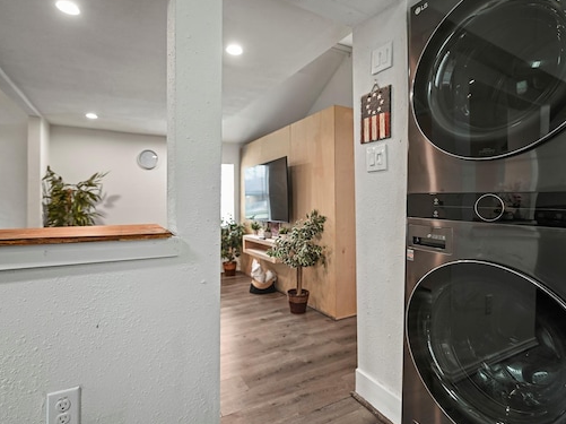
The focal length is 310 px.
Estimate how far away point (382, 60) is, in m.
1.549
